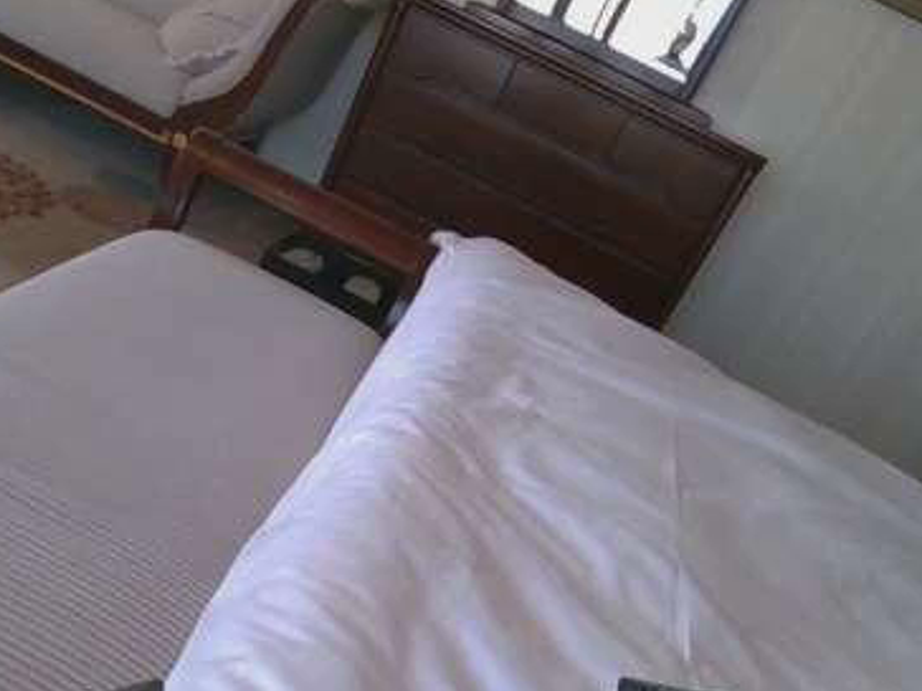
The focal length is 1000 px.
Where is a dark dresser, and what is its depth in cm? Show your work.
Location: (482, 130)
Endpoints: (367, 79), (709, 244)
Size in the image = √((709 − 367)² + (244 − 79)²) = 380 px
Real size ≈ 112.7 cm
Depth = focal length × real size / size in the image = 1000 × 112.7 / 380 = 296.6 cm
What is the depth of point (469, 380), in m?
1.122
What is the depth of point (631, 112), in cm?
285.0
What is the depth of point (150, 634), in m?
0.818
